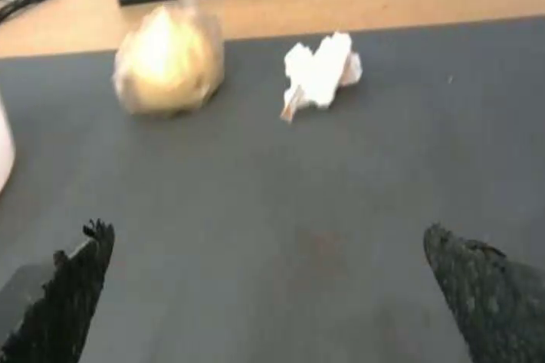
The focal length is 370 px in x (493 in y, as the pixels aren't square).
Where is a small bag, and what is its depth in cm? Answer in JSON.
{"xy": [169, 61], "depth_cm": 28.4}
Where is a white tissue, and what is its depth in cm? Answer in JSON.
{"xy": [317, 73], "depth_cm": 27.3}
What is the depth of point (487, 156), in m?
0.223
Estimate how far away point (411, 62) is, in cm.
30.1
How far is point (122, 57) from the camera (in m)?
0.310
